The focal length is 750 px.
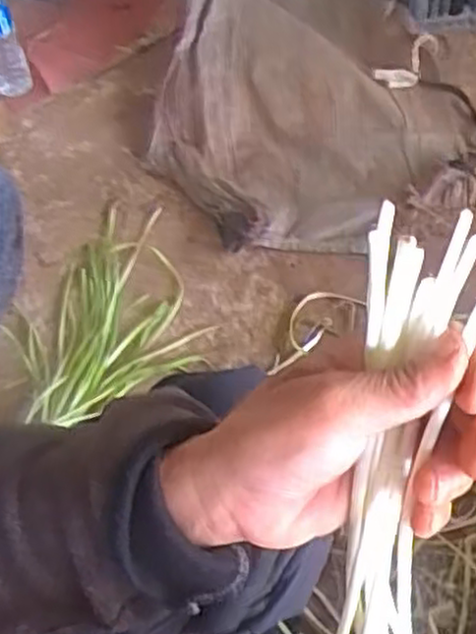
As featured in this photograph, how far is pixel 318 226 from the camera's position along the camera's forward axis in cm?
110.9

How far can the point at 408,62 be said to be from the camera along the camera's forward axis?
1.284 meters

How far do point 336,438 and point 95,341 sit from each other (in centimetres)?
77.6

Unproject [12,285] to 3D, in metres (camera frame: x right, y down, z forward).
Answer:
(-0.328, -0.044, 1.115)

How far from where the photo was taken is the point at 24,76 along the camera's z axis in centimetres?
138.0

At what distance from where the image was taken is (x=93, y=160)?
4.153 ft

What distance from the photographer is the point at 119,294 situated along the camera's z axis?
1.077 m

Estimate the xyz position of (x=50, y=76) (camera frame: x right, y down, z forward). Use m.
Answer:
(-0.338, -0.435, 1.416)

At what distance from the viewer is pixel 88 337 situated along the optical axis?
1.021 meters

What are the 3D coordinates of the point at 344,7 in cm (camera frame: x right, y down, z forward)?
(19.4, -55.6, 138.5)

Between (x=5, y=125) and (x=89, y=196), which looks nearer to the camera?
(x=89, y=196)

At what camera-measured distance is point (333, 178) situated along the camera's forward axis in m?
1.162

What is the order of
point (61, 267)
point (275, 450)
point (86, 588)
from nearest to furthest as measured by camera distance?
point (275, 450) < point (86, 588) < point (61, 267)

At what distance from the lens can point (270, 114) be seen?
125.5cm

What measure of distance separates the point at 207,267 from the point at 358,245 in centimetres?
22.0

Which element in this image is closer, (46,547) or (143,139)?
(46,547)

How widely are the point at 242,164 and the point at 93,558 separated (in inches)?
37.90

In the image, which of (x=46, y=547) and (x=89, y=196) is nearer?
(x=46, y=547)

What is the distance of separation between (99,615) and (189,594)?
56 mm

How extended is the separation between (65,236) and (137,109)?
31.1cm

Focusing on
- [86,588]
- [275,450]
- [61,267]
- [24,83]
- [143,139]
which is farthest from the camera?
[24,83]

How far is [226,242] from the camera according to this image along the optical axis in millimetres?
1099

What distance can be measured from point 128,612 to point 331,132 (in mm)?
1012
